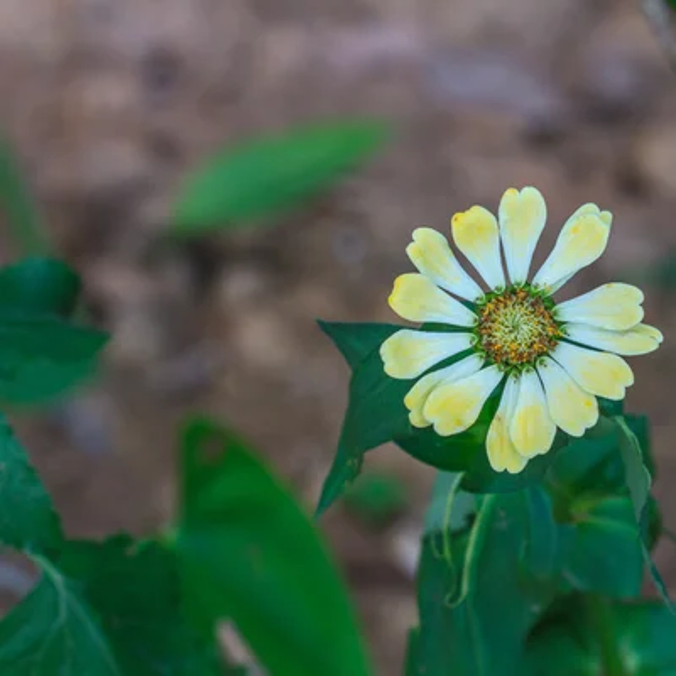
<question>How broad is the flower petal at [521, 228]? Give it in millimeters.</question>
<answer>8 mm</answer>
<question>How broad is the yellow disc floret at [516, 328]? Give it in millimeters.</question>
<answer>15 mm</answer>
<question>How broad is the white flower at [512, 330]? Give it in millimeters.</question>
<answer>52 mm</answer>
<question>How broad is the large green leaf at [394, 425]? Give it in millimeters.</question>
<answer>36 mm</answer>
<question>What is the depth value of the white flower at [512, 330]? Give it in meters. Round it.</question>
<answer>0.31 m</answer>
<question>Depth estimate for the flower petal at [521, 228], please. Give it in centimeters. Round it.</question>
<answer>31 cm</answer>
